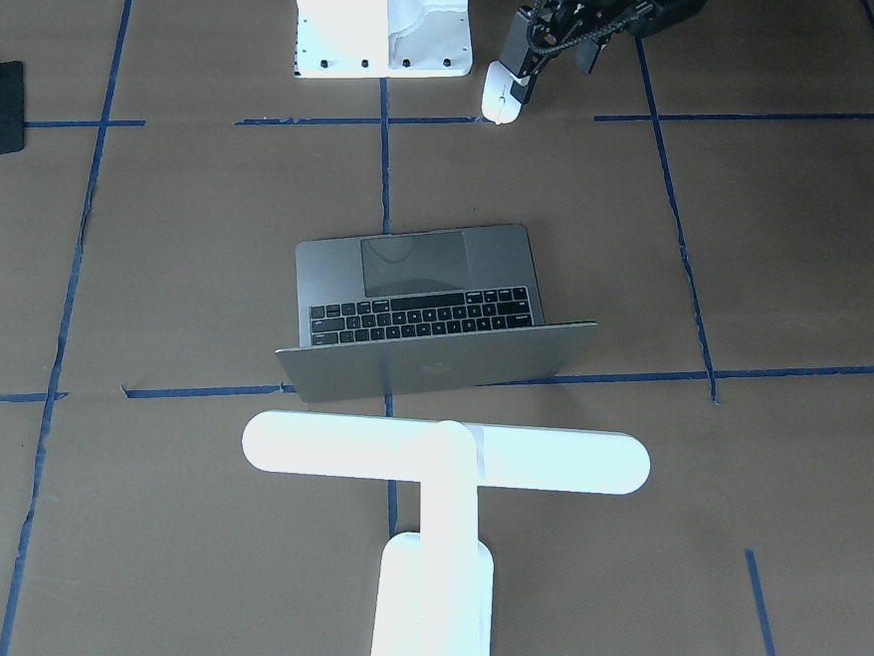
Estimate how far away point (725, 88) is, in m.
1.06
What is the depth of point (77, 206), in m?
0.92
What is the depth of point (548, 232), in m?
0.93
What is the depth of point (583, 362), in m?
0.86
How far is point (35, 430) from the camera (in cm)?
79.7
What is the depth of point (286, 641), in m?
0.72
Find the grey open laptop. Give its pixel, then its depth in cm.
(353, 328), 85.2 cm
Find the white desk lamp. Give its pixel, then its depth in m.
(434, 593), 0.422 m
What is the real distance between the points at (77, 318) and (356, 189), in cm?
39.1
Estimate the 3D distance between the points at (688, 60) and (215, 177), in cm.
73.9
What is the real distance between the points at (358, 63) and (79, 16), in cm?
44.6
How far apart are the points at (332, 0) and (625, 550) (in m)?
0.86
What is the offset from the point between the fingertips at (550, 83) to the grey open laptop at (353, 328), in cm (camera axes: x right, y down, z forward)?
-22.0, 25.6, 14.7
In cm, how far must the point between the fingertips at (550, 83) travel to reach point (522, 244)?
25.8
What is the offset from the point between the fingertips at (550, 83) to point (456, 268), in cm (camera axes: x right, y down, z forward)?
-9.1, 18.0, 18.7
